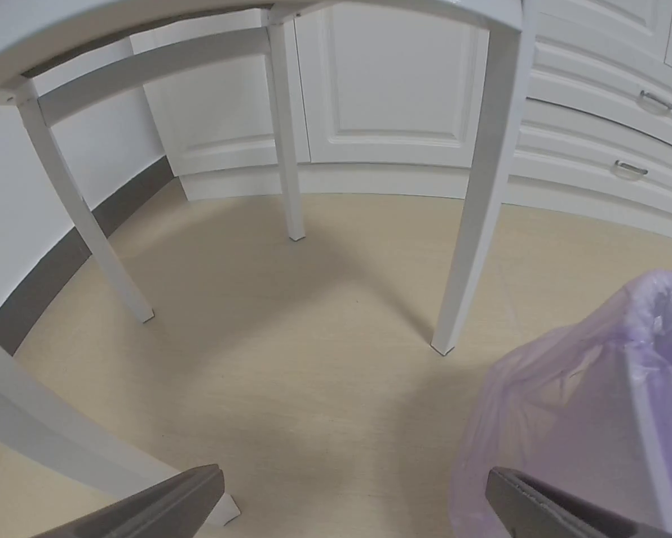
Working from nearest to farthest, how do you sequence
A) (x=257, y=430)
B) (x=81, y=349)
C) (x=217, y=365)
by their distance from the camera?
(x=257, y=430) → (x=217, y=365) → (x=81, y=349)

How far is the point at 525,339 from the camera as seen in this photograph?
36.9 centimetres

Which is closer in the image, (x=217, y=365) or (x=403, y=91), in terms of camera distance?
(x=217, y=365)

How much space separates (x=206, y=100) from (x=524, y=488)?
2.694 ft

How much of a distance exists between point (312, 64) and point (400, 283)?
19.25 inches

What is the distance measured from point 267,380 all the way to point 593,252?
0.717 m

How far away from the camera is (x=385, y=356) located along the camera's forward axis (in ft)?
1.209

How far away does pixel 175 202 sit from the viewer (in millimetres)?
851

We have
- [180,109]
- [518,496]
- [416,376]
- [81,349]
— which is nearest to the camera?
[518,496]

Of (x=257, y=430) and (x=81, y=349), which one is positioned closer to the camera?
(x=257, y=430)

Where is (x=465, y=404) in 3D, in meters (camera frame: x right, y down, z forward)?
(0.156, 0.157, 0.303)

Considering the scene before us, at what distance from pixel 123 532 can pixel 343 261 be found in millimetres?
506

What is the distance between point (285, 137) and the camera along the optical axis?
47.6 cm

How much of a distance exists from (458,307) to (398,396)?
0.416ft

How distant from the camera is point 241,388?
1.140 ft

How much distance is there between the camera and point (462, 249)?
0.271m

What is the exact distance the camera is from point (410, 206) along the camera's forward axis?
0.691 metres

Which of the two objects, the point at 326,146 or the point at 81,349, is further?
the point at 326,146

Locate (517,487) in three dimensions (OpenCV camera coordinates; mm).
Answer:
(53, 61, 60)

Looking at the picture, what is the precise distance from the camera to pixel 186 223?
2.402 feet

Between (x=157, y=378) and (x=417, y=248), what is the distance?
498 millimetres

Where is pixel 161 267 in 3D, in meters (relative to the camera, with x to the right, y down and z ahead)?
(-0.378, -0.016, 0.589)

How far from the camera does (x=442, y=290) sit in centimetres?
45.9
